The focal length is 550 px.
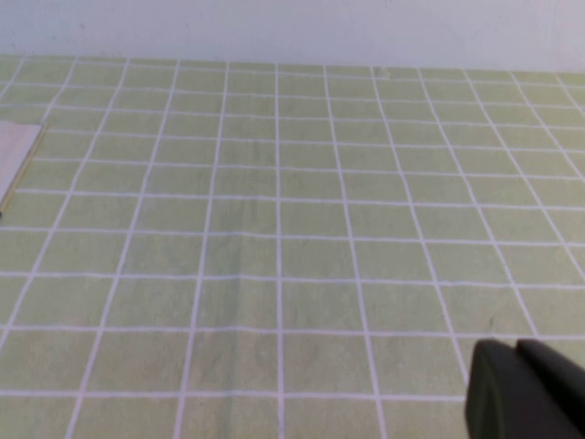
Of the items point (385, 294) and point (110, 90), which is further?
point (110, 90)

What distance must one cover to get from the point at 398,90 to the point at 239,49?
145 mm

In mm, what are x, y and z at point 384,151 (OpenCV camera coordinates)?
(74, -57, 411)

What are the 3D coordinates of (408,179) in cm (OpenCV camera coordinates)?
(8.7, -3.4, 38.9)

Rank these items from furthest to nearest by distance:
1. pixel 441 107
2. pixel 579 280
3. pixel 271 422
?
pixel 441 107
pixel 579 280
pixel 271 422

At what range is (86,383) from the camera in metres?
0.251

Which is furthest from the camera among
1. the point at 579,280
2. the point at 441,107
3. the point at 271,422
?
the point at 441,107

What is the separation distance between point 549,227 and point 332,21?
24.9 cm

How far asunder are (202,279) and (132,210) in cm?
6.9

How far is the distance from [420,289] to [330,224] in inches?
2.71

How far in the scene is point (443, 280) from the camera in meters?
0.324

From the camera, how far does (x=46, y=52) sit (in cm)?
46.8

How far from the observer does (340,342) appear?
0.283m

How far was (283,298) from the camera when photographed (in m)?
0.299

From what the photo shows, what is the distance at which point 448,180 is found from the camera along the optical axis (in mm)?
394

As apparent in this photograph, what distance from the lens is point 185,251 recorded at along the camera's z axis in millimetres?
316

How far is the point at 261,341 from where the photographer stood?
0.912ft

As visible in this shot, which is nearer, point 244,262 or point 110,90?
point 244,262

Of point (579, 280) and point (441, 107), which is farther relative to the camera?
point (441, 107)

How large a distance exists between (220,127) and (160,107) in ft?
0.167

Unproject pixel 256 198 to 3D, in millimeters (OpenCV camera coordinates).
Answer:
(-18, -18, 356)

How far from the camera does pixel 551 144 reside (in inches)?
17.45

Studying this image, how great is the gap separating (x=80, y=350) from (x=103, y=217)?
93 millimetres
